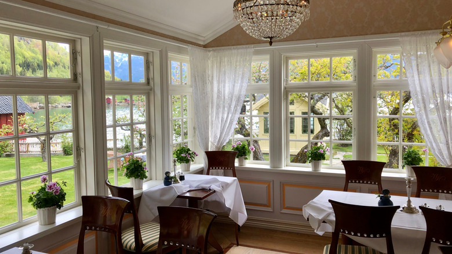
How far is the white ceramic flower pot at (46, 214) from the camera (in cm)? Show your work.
Edges: (36, 210), (57, 210)
Actual size ~ 16.8 cm
Apparent size = 57 - 36 = 21 px
Focal length ~ 360 px
Distance = focal length * actual size / apparent size = 360 * 16.8 / 21 = 288.0 cm
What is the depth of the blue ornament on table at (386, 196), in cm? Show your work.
Edges: (385, 188), (385, 206)
Actual size ~ 13.9 cm
Apparent size = 206 - 188 = 18 px
Distance = focal length * actual size / apparent size = 360 * 13.9 / 18 = 278.0 cm
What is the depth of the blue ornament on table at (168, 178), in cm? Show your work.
Edges: (167, 171), (167, 186)
Actual size ~ 15.6 cm
Apparent size = 186 - 171 = 15 px
Distance = focal length * actual size / apparent size = 360 * 15.6 / 15 = 374.4 cm
